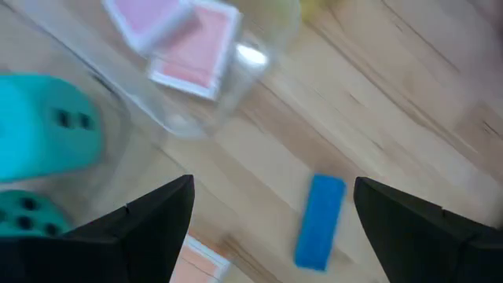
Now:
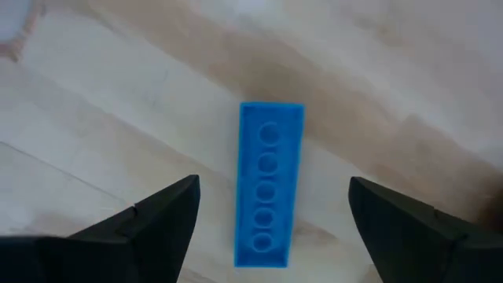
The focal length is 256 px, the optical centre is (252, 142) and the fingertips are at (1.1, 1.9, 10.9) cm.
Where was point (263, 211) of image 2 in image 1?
[315, 236]
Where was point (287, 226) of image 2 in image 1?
[327, 247]
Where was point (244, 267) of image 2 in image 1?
[299, 268]
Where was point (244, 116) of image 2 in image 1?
[314, 180]
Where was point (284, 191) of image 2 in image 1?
[328, 226]
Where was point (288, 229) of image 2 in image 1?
[327, 249]
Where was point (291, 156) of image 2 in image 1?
[335, 207]
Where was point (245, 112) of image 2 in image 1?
[315, 178]
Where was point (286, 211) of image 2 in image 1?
[328, 239]
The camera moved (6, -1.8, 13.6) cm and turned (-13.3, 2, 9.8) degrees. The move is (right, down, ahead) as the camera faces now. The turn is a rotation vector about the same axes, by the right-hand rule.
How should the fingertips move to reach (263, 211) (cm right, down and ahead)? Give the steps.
In image 1: (315, 236)
Lens distortion: small
Corrected for the turn = (315, 236) rotated by (13.3, -2, -9.8) degrees = (312, 162)
Parallax in x = 312 - 263 = 49 px
Pixels from centre = 312 - 252 = 60 px
Depth = (focal length * move right - pixels from centre * move ahead) / parallax = (256 * 6 - 60 * 13.6) / 49 = (1536 - 816) / 49 = 720 / 49 = 14.7 cm
Right of the camera = (x - centre x) * depth / focal length = (263 - 252) * 14.7 / 256 = 0.6 cm
Down from the camera = (y - centre y) * depth / focal length = (211 - 142) * 14.7 / 256 = 4.0 cm
Offset = (right, down, depth) - fingertips = (0.6, 4.0, 14.7) - (1.1, 1.9, 10.9) = (-0.5, 2.1, 3.8) cm
Is that point where the fingertips would close? no
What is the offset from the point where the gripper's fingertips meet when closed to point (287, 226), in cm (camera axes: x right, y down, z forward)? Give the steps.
In image 1: (327, 247)
Lens distortion: small
Corrected for the turn = (327, 247) rotated by (13.3, -2, -9.8) degrees = (324, 170)
Parallax in y = 170 - 226 = -56 px
Pixels from centre = 170 - 142 = 28 px
Depth = (focal length * move down - pixels from centre * move ahead) / parallax = (256 * (-1.8) - 28 * 13.6) / (-56) = (-460.8 - 380.8) / (-56) = -841.6 / (-56) = 15.0 cm
Right of the camera = (x - centre x) * depth / focal length = (287 - 252) * 15.0 / 256 = 2.1 cm
Down from the camera = (y - centre y) * depth / focal length = (226 - 142) * 15.0 / 256 = 4.9 cm
Offset = (right, down, depth) - fingertips = (2.1, 4.9, 15.0) - (1.1, 1.9, 10.9) = (1.0, 3.0, 4.1) cm
Is that point where the fingertips would close? no
